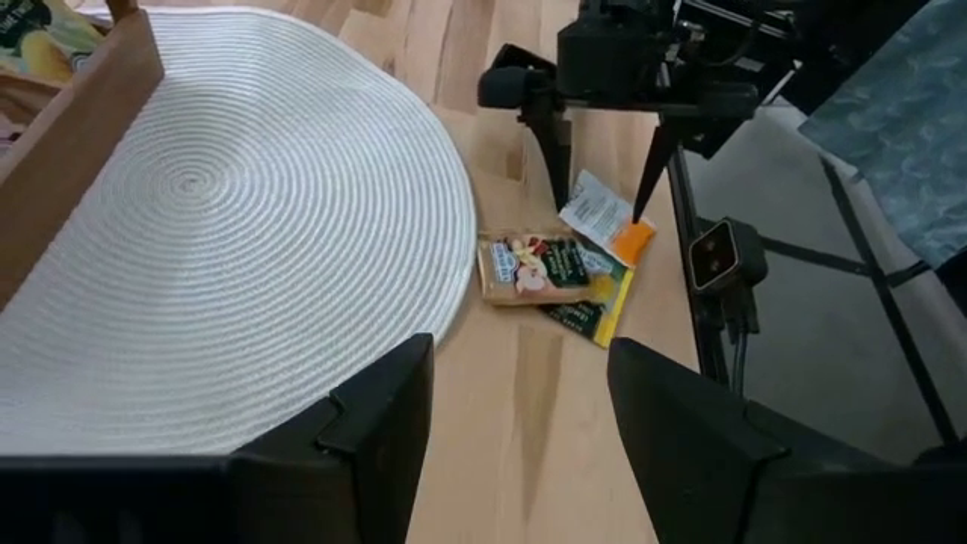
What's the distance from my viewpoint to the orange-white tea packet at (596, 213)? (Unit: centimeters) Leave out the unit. 38.4
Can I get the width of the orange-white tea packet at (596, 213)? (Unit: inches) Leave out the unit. 2.8
